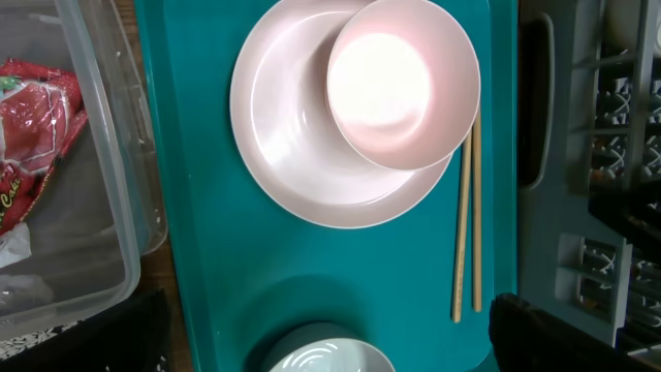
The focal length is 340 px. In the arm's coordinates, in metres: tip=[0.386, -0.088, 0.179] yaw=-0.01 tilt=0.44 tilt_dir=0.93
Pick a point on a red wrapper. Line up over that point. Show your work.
Red wrapper: pixel (42, 115)
Where the gripper would land: (269, 205)
Gap right in the image ≈ -0.140 m
Gap up in the image ≈ 0.065 m
Image right, in the arm's axes = (cos(yaw), sin(yaw)) = (cos(-0.01), sin(-0.01)) = (1.000, -0.010)
Image up, in the arm's axes = (-sin(yaw), cos(yaw)) = (0.010, 1.000)
Move = gap right × image right + gap up × image up = -0.140 × (1.000, -0.010) + 0.065 × (0.010, 1.000) = (-0.139, 0.066) m
Target = tip + move = (0.386, -0.088) + (-0.139, 0.066) = (0.247, -0.022) m
Distance to move = √((-0.139)² + 0.066²) = 0.154 m
Lined up before the move (within 0.02 m)? 0.154 ≥ 0.02, so no
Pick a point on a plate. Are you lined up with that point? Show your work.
Plate: pixel (341, 191)
Where the gripper would land: (269, 205)
Gap right in the image ≈ 0.058 m
Gap up in the image ≈ 0.011 m
Image right, in the arm's axes = (cos(yaw), sin(yaw)) = (cos(-0.01), sin(-0.01)) = (1.000, -0.010)
Image up, in the arm's axes = (-sin(yaw), cos(yaw)) = (0.010, 1.000)
Move = gap right × image right + gap up × image up = 0.058 × (1.000, -0.010) + 0.011 × (0.010, 1.000) = (0.058, 0.010) m
Target = tip + move = (0.386, -0.088) + (0.058, 0.010) = (0.444, -0.078) m
Distance to move = √(0.058² + 0.010²) = 0.059 m
Lined up (within 0.02 m)? 0.059 ≥ 0.02, so no
